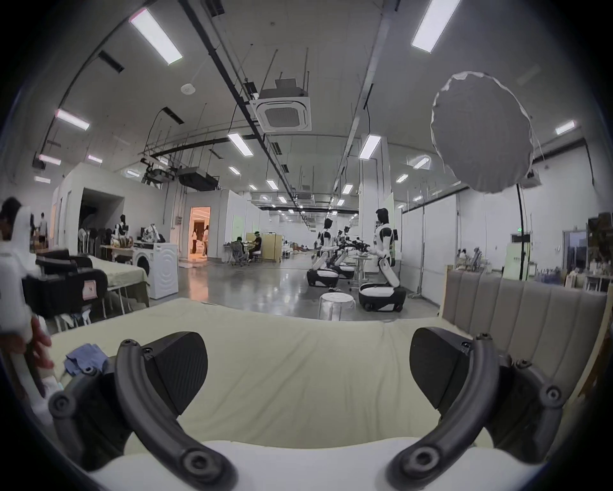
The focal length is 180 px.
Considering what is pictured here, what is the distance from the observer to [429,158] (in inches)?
250.63

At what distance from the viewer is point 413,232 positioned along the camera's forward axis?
3505mm

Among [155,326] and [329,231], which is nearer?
[155,326]

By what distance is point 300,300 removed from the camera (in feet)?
10.307

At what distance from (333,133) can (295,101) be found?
4.305 meters

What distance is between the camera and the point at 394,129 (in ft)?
16.847

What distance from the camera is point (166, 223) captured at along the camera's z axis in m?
6.161

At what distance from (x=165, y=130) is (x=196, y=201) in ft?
11.476

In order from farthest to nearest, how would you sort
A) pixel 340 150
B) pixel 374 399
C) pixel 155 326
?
pixel 340 150, pixel 155 326, pixel 374 399

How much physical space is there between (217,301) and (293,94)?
3.669 metres

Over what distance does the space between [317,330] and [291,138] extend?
7.416 m

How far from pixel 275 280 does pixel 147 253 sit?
3.199 m

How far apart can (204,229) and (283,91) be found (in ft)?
22.074

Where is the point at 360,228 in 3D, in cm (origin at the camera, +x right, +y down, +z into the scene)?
(191.0, -61.6, 624.5)

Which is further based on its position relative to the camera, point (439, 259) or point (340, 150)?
point (340, 150)

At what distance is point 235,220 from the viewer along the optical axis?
7.685m

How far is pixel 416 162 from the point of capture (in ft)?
21.829

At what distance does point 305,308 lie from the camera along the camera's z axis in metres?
2.701

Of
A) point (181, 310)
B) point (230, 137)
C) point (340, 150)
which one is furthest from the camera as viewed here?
point (340, 150)

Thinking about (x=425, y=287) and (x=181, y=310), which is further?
(x=425, y=287)

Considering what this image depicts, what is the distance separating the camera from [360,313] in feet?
7.949

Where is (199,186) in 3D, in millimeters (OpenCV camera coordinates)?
(-4421, -2453, 6450)

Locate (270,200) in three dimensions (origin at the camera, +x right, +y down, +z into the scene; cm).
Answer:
(-179.9, -224.7, 875.2)
